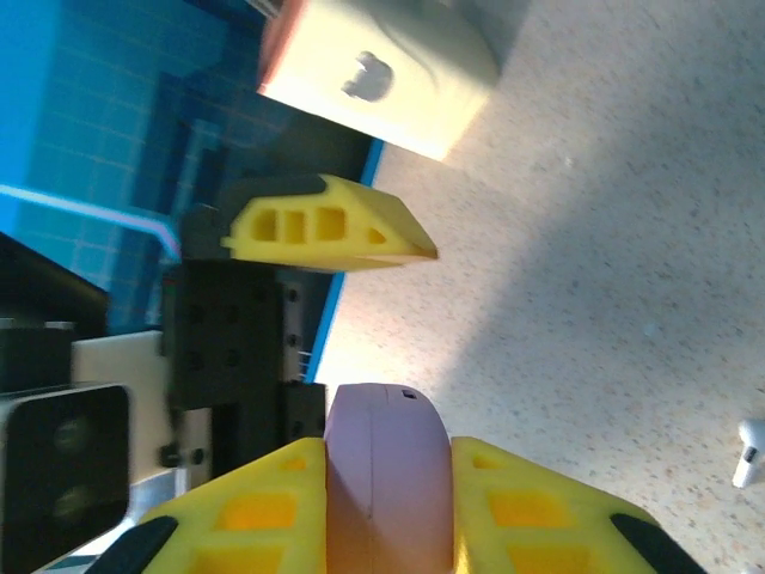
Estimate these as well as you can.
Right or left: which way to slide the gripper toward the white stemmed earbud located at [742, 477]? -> Right.
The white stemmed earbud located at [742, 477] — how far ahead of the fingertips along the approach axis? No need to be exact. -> 9 centimeters.
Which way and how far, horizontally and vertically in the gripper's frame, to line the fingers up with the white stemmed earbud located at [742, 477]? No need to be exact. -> 16 centimeters right, 10 centimeters down.
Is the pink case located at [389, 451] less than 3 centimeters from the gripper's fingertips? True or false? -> True.
